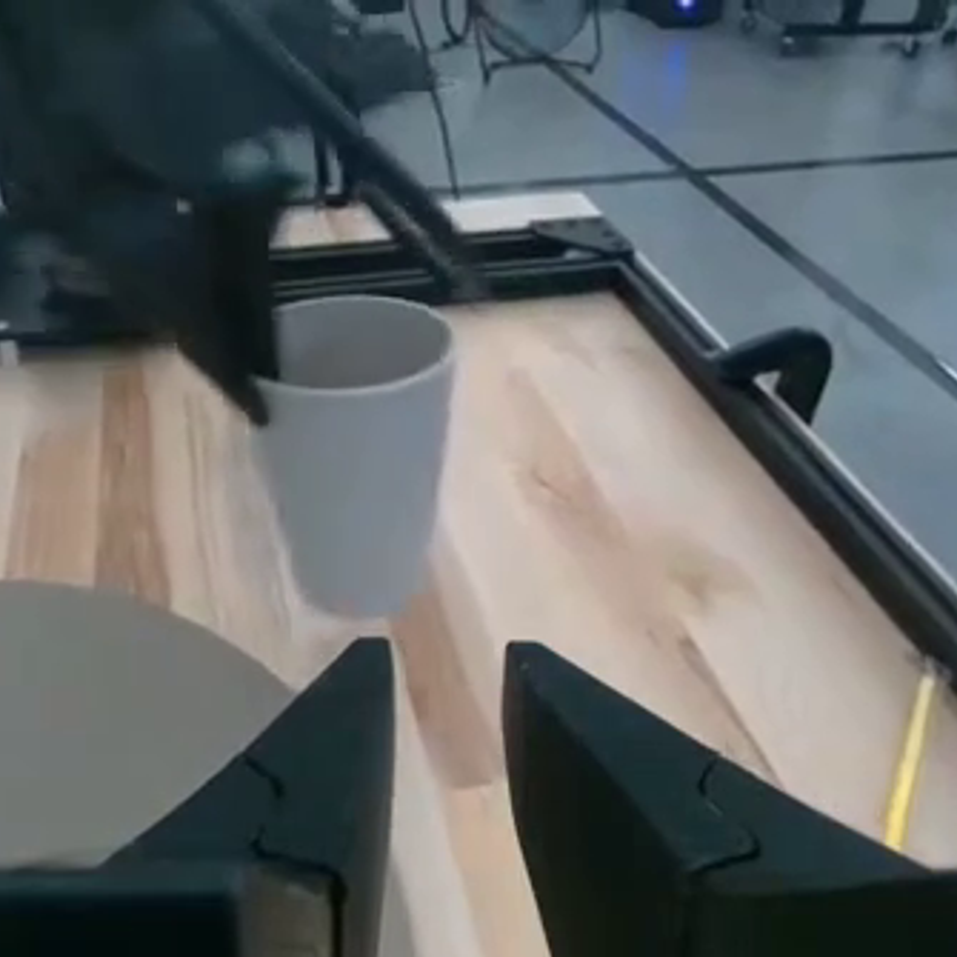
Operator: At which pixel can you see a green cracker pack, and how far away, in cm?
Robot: I don't see the green cracker pack anywhere in the frame.
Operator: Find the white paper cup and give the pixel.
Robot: (x=361, y=461)
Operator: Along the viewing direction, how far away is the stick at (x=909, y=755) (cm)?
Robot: 35.7 centimetres
